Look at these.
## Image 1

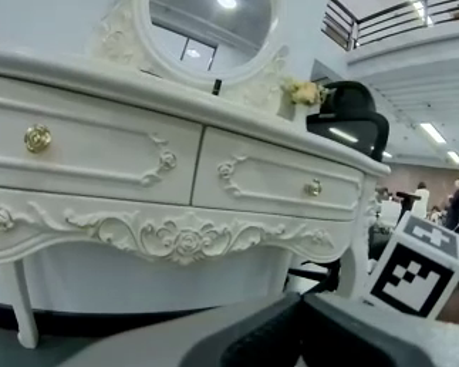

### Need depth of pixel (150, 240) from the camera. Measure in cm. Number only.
30.7

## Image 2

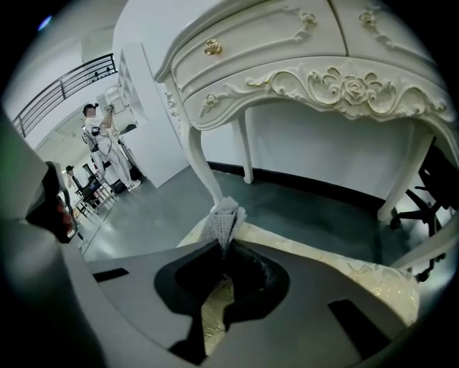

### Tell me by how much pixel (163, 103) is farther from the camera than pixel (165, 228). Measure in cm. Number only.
24.3

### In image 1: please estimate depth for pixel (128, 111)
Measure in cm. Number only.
27.3

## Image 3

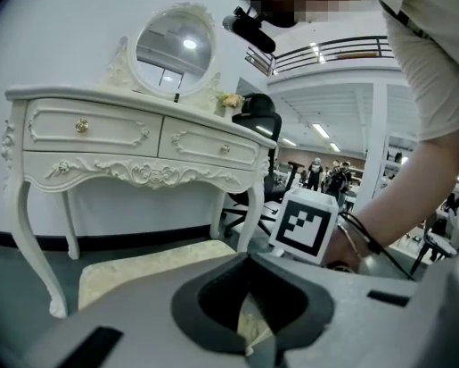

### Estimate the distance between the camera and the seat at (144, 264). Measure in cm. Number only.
22.4

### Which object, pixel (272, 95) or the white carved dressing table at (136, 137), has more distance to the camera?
pixel (272, 95)

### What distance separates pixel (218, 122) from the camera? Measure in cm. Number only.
41.3

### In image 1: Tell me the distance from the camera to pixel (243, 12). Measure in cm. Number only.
71.6

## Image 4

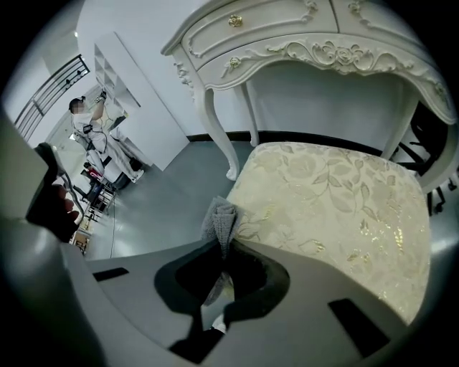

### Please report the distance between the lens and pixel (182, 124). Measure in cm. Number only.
121.5

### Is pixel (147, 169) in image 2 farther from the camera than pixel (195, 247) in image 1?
Yes

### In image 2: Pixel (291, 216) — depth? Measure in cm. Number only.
55.7

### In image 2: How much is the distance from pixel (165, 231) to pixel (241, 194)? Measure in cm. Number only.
66.3

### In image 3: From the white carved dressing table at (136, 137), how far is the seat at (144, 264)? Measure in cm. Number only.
30.1

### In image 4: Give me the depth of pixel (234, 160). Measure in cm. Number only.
60.6

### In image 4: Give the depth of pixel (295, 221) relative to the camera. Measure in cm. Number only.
9.7

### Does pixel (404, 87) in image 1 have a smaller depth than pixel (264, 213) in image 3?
No

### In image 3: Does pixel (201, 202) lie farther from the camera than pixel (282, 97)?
No

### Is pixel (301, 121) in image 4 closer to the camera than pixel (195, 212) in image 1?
No

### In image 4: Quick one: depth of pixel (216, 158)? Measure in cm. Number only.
99.3

